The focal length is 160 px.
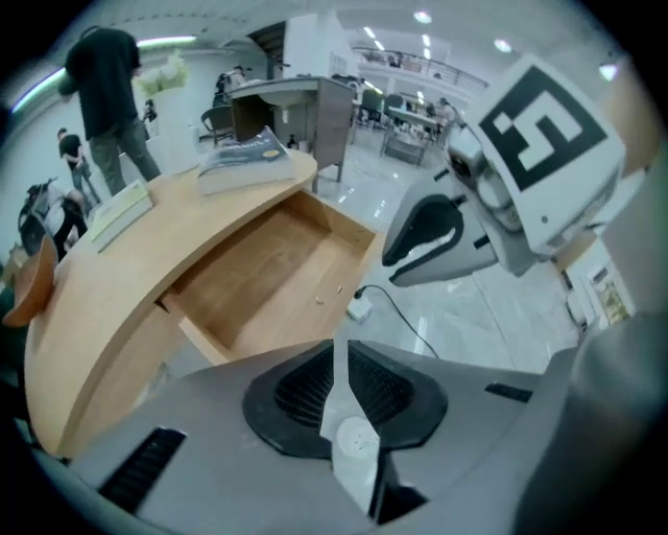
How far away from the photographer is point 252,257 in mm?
288

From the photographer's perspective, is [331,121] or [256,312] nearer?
[256,312]

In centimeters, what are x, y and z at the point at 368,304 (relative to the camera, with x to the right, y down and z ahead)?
(12.2, 15.8, 61.8)

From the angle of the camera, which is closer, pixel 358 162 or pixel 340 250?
pixel 340 250

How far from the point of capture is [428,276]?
120mm

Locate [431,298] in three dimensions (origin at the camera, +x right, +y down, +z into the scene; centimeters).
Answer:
(46.1, 16.4, 71.0)

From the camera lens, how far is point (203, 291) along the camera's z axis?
0.748 feet

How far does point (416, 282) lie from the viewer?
13.1 cm

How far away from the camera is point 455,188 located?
100 millimetres

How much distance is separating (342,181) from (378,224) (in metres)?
0.66

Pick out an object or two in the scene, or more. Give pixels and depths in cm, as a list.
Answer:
- open drawer [265,277]: 27.4 cm

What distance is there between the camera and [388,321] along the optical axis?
61.4cm

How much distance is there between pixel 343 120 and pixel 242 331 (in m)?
1.31

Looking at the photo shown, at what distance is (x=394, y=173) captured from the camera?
1.75 meters

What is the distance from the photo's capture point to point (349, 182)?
1375mm

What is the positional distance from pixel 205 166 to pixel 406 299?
2.663ft

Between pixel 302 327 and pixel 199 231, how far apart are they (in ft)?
0.69

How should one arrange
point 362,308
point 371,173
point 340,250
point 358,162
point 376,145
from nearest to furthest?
point 340,250
point 362,308
point 371,173
point 358,162
point 376,145
